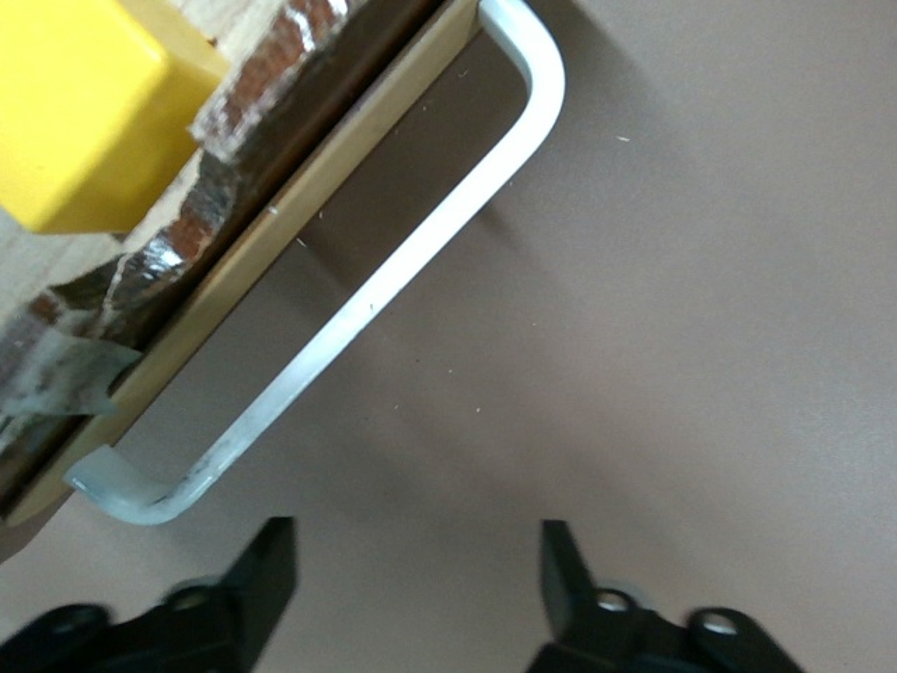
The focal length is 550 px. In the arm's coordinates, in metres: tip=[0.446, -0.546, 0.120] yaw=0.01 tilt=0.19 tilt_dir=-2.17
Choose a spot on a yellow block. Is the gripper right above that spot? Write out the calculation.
Yellow block: pixel (107, 80)
Going straight down, the gripper lands at: (459, 402)
Offset right in the image ≈ -0.052 m
Offset up in the image ≈ 0.126 m
Image right, in the arm's axes = (cos(yaw), sin(yaw)) = (cos(0.01), sin(0.01)) = (1.000, 0.010)
Image up, in the arm's axes = (-sin(yaw), cos(yaw)) = (-0.010, 1.000)
Move = offset right × image right + offset up × image up = -0.052 × (1.000, 0.010) + 0.126 × (-0.010, 1.000) = (-0.053, 0.125) m
Target = tip + move = (0.446, -0.546) + (-0.053, 0.125) = (0.393, -0.421) m
Length of the move = √((-0.053)² + 0.125²) = 0.136 m
Lined up (within 0.02 m)? 0.136 ≥ 0.02, so no
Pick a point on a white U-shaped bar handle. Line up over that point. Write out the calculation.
White U-shaped bar handle: pixel (132, 497)
Going straight down, the gripper lands at: (459, 402)
Offset right in the image ≈ -0.075 m
Offset up in the image ≈ 0.025 m (as if seen from straight overhead; perspective puts the point's pixel below the landing spot)
Image right, in the arm's axes = (cos(yaw), sin(yaw)) = (cos(0.01), sin(0.01)) = (1.000, 0.010)
Image up, in the arm's axes = (-sin(yaw), cos(yaw)) = (-0.010, 1.000)
Move = offset right × image right + offset up × image up = -0.075 × (1.000, 0.010) + 0.025 × (-0.010, 1.000) = (-0.075, 0.024) m
Target = tip + move = (0.446, -0.546) + (-0.075, 0.024) = (0.371, -0.522) m
Length of the move = √((-0.075)² + 0.024²) = 0.079 m
Lined up before moving (within 0.02 m)? 0.079 ≥ 0.02, so no
